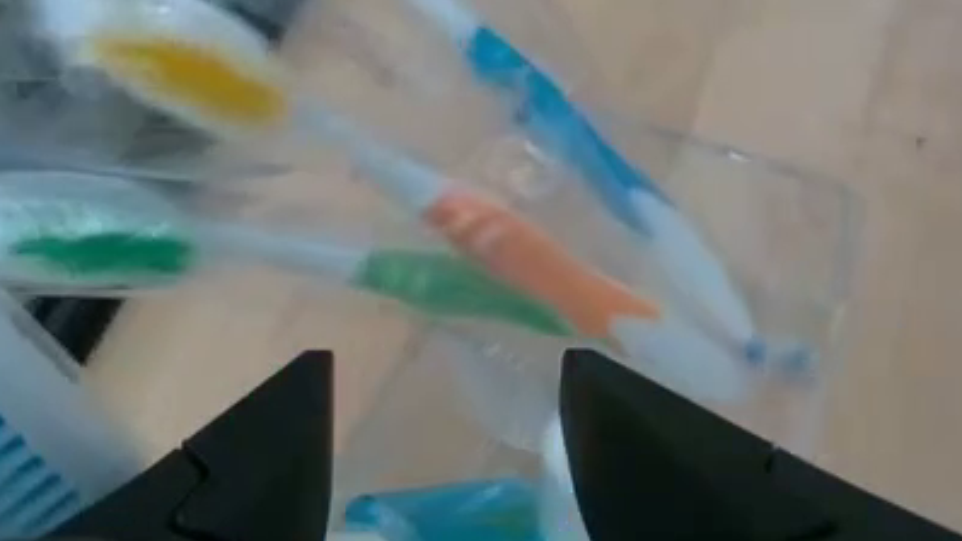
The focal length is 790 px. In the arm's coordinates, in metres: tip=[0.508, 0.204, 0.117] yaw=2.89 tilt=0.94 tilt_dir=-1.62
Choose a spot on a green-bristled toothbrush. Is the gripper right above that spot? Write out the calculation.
Green-bristled toothbrush: at (78, 233)
Where the gripper would land: (528, 536)
Gap right in the picture ≈ -0.036 m
Gap up in the picture ≈ 0.006 m
Picture right, in the arm's axes = (cos(yaw), sin(yaw)) = (cos(2.89), sin(2.89)) = (-0.969, 0.249)
Picture up, in the arm's axes = (-sin(yaw), cos(yaw)) = (-0.249, -0.969)
Move = gap right × picture right + gap up × picture up = -0.036 × (-0.969, 0.249) + 0.006 × (-0.249, -0.969) = (0.033, -0.015) m
New position = tip + move = (0.508, 0.204) + (0.033, -0.015) = (0.541, 0.189) m
Length of the move = √(0.033² + (-0.015)²) = 0.036 m
Lined up (within 0.02 m)? 0.036 ≥ 0.02, so no
